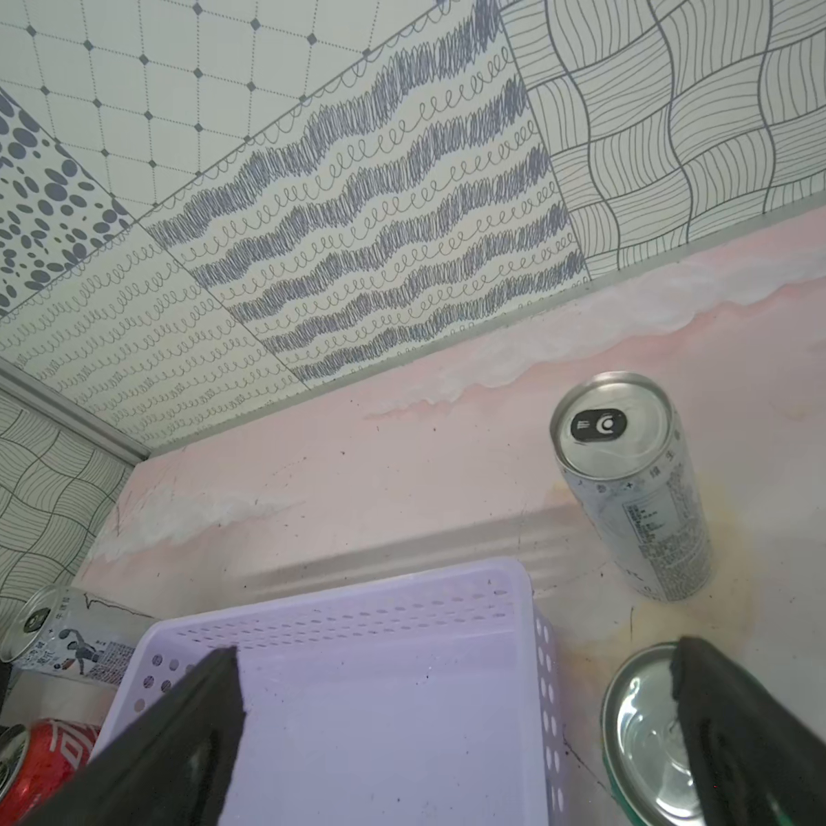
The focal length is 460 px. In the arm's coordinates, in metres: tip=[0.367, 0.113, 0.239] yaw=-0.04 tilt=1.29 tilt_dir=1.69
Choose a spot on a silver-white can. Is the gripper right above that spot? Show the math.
Silver-white can: pixel (618, 440)
Where the gripper would land: (603, 769)
Error right in the image ≈ 0.038 m
Error up in the image ≈ 0.102 m
Image right, in the arm's axes = (cos(yaw), sin(yaw)) = (cos(-0.04), sin(-0.04)) = (0.999, -0.040)
Image up, in the arm's axes = (-sin(yaw), cos(yaw)) = (0.040, 0.999)
Move = error right × image right + error up × image up = 0.038 × (0.999, -0.040) + 0.102 × (0.040, 0.999) = (0.042, 0.100) m
Goal = tip + move = (0.367, 0.113) + (0.042, 0.100) = (0.409, 0.213) m
Length of the move = √(0.042² + 0.100²) = 0.108 m
Lined up (within 0.02 m)? 0.108 ≥ 0.02, so no
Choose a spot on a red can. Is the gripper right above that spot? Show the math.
Red can: pixel (35, 761)
Where the gripper would land: (603, 769)
Error right in the image ≈ -0.402 m
Error up in the image ≈ 0.031 m
Image right, in the arm's axes = (cos(yaw), sin(yaw)) = (cos(-0.04), sin(-0.04)) = (0.999, -0.040)
Image up, in the arm's axes = (-sin(yaw), cos(yaw)) = (0.040, 0.999)
Move = error right × image right + error up × image up = -0.402 × (0.999, -0.040) + 0.031 × (0.040, 0.999) = (-0.400, 0.047) m
Goal = tip + move = (0.367, 0.113) + (-0.400, 0.047) = (-0.033, 0.160) m
Length of the move = √((-0.400)² + 0.047²) = 0.403 m
Lined up (within 0.02 m)? 0.403 ≥ 0.02, so no
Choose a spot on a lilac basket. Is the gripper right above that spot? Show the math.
Lilac basket: pixel (398, 678)
Where the gripper would land: (603, 769)
Error right in the image ≈ -0.164 m
Error up in the image ≈ 0.076 m
Image right, in the arm's axes = (cos(yaw), sin(yaw)) = (cos(-0.04), sin(-0.04)) = (0.999, -0.040)
Image up, in the arm's axes = (-sin(yaw), cos(yaw)) = (0.040, 0.999)
Move = error right × image right + error up × image up = -0.164 × (0.999, -0.040) + 0.076 × (0.040, 0.999) = (-0.161, 0.082) m
Goal = tip + move = (0.367, 0.113) + (-0.161, 0.082) = (0.206, 0.195) m
Length of the move = √((-0.161)² + 0.082²) = 0.181 m
Lined up (within 0.02 m)? 0.181 ≥ 0.02, so no
